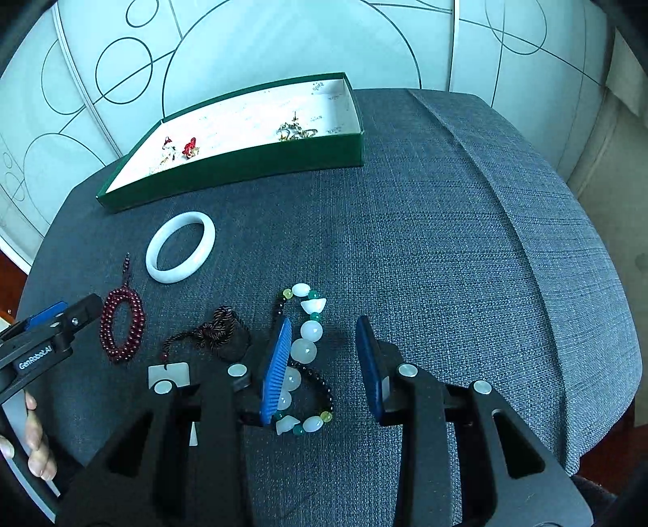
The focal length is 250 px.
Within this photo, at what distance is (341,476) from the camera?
0.091 m

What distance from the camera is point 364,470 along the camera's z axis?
9.2 centimetres

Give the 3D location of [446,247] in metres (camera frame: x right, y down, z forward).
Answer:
(0.085, -0.010, 0.157)

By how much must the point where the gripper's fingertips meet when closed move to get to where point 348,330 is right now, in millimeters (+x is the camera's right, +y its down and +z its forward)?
(12, 1, 7)

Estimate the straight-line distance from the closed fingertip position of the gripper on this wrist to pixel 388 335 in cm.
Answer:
3.5

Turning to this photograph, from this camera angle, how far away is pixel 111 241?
0.212m

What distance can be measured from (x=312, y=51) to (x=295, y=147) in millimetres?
273

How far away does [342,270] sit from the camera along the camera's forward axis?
0.515 feet

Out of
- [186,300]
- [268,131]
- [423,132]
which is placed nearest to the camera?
[186,300]

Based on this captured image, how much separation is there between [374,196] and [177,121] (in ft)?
1.265

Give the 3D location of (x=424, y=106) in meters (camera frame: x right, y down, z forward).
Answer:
(0.140, -0.217, 0.278)

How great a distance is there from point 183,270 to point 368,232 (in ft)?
0.449

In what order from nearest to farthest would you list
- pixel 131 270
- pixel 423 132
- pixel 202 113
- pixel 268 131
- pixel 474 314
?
pixel 474 314
pixel 131 270
pixel 423 132
pixel 268 131
pixel 202 113

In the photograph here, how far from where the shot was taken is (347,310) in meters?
0.142

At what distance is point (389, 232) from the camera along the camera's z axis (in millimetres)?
169

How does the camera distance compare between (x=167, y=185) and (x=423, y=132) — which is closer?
(x=167, y=185)

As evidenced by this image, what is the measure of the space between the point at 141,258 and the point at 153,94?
37.2cm

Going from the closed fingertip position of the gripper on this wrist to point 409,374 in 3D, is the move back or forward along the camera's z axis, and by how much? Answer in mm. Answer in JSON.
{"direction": "back", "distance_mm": 55}

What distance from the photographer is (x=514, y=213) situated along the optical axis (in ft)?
0.546

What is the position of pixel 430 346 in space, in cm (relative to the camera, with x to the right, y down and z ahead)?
(5.9, 4.7, 12.4)

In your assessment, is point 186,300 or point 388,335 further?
point 186,300

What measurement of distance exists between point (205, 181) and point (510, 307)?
0.278m

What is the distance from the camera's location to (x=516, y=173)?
0.637ft

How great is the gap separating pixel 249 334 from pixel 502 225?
0.202m

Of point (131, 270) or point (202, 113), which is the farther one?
point (202, 113)

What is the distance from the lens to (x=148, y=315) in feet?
0.507

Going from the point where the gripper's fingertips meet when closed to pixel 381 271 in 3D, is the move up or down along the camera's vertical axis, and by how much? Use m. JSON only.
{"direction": "up", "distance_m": 0.031}
